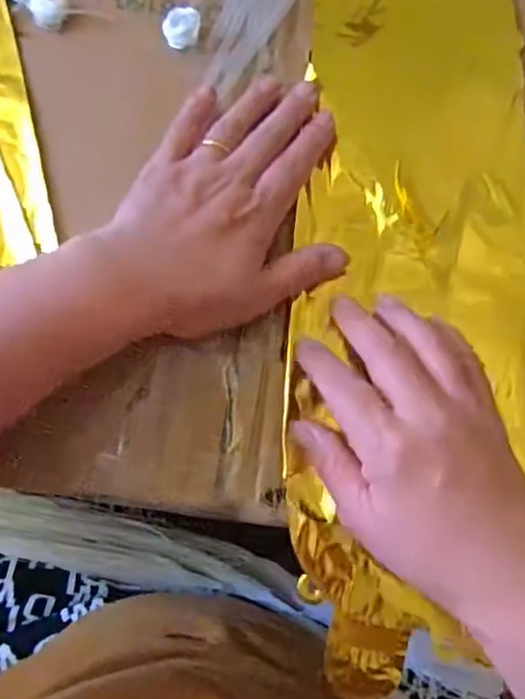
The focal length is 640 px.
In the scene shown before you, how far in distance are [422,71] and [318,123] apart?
0.075m

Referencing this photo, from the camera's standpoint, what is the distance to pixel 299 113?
1.153 ft

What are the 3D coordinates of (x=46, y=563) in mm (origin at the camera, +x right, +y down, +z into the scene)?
(-167, 165, 502)

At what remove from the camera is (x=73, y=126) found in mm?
360

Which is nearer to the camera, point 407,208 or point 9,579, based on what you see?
point 407,208

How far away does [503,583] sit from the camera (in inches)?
10.33

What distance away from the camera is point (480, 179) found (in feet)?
1.146

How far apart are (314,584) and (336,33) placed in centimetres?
30.9

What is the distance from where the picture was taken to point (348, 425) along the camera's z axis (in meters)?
0.286

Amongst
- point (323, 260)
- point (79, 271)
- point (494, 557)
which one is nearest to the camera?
point (494, 557)

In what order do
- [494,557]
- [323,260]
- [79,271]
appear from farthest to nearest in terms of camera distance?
1. [323,260]
2. [79,271]
3. [494,557]

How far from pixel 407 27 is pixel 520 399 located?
230 mm

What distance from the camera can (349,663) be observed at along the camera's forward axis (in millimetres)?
311

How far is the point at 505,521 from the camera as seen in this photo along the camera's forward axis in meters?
0.266

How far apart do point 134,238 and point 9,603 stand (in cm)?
32.2

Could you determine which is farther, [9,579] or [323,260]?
[9,579]

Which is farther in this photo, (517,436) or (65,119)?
(65,119)

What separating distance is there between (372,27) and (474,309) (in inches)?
7.21

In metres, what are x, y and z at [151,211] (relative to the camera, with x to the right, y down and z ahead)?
(-0.054, -0.067, 0.310)

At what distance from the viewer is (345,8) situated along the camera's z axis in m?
0.379

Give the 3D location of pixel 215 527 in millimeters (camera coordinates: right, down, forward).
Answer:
(-42, 162, 587)

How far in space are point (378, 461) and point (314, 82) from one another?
0.733 ft

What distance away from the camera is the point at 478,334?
335mm
